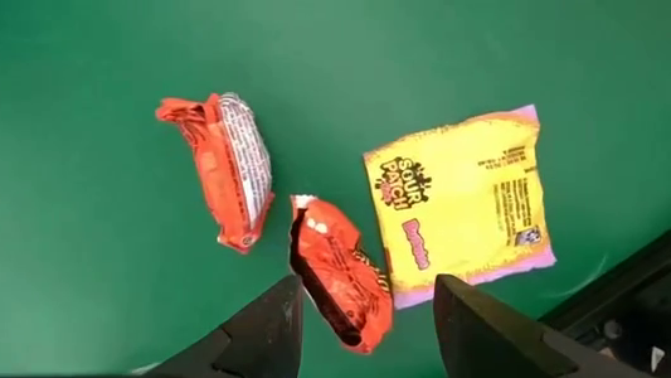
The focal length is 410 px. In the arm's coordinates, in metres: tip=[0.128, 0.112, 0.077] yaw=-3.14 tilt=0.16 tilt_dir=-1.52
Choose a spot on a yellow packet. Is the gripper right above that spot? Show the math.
Yellow packet: pixel (461, 207)
Spot straight below the gripper: (358, 236)
Gap right in the image ~ 0.046 m
Gap up in the image ~ 0.011 m
Image right, in the arm's axes = (cos(yaw), sin(yaw)) = (cos(-3.14), sin(-3.14)) = (-1.000, -0.002)
Image up, in the arm's axes = (-sin(yaw), cos(yaw)) = (0.002, -1.000)
Move = gap right * image right + gap up * image up = 0.046 * (-1.000, -0.002) + 0.011 * (0.002, -1.000) = (-0.046, -0.011) m
New position = tip + move = (0.128, 0.112) + (-0.046, -0.011) = (0.082, 0.101) m
Length of the move = sqrt((-0.046)**2 + (-0.011)**2) = 0.047 m
Lined up (within 0.02 m)? 0.047 >= 0.02, so no
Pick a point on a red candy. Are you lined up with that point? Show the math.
Red candy: pixel (339, 289)
Spot straight below the gripper: (358, 236)
Gap right in the image ~ -0.008 m
Gap up in the image ~ -0.022 m
Image right, in the arm's axes = (cos(yaw), sin(yaw)) = (cos(-3.14), sin(-3.14)) = (-1.000, -0.002)
Image up, in the arm's axes = (-sin(yaw), cos(yaw)) = (0.002, -1.000)
Move = gap right * image right + gap up * image up = -0.008 * (-1.000, -0.002) + (-0.022) * (0.002, -1.000) = (0.008, 0.022) m
New position = tip + move = (0.128, 0.112) + (0.008, 0.022) = (0.136, 0.134) m
Length of the move = sqrt(0.008**2 + 0.022**2) = 0.023 m
Lined up (within 0.02 m)? 0.023 >= 0.02, so no
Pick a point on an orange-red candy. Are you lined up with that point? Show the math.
Orange-red candy: pixel (225, 150)
Spot straight below the gripper: (358, 236)
Gap right in the image ~ -0.053 m
Gap up in the image ~ 0.036 m
Image right, in the arm's axes = (cos(yaw), sin(yaw)) = (cos(-3.14), sin(-3.14)) = (-1.000, -0.002)
Image up, in the arm's axes = (-sin(yaw), cos(yaw)) = (0.002, -1.000)
Move = gap right * image right + gap up * image up = -0.053 * (-1.000, -0.002) + 0.036 * (0.002, -1.000) = (0.053, -0.036) m
New position = tip + move = (0.128, 0.112) + (0.053, -0.036) = (0.181, 0.076) m
Length of the move = sqrt(0.053**2 + (-0.036)**2) = 0.064 m
Lined up (within 0.02 m)? 0.064 >= 0.02, so no
